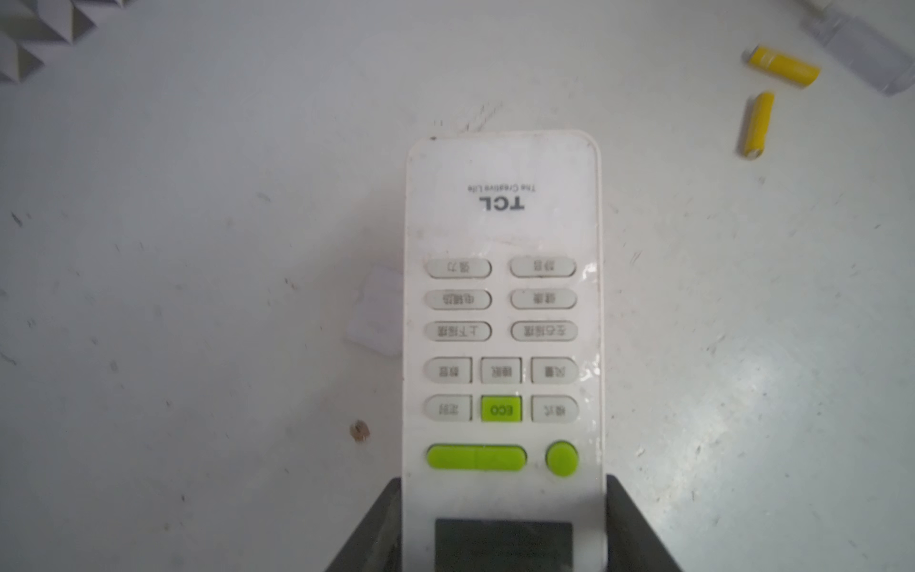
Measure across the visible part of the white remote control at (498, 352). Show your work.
True size ≈ 5.3 cm
Edge pixels: (401, 355), (602, 350)
Size in the image = √((602 - 401)² + (355 - 350)²) = 201 px
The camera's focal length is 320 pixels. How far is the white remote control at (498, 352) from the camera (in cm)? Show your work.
Distance from the camera = focal length · true size / size in the image = 320 · 5.3 / 201 = 8.4 cm
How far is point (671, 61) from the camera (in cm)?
23.1
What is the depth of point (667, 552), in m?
0.066
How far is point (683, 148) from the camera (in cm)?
21.6
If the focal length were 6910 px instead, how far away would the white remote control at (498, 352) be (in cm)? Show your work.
Distance from the camera = focal length · true size / size in the image = 6910 · 5.3 / 201 = 182.2 cm
